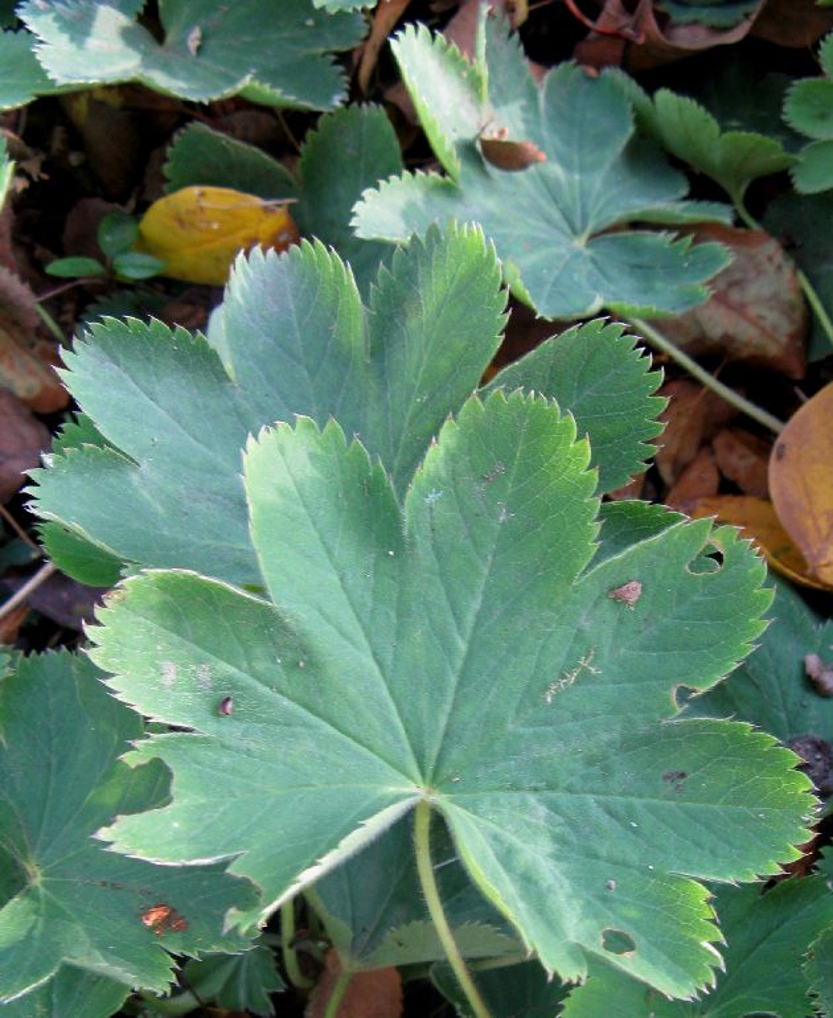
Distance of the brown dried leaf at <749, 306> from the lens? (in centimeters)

28.1 centimeters.

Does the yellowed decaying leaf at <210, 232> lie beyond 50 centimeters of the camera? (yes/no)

No.

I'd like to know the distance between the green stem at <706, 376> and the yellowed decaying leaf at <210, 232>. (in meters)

0.094 meters.

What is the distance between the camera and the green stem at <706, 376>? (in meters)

0.279 meters.

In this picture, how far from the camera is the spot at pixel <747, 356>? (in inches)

11.1 inches.

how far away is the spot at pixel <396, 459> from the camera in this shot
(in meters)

0.225 meters.

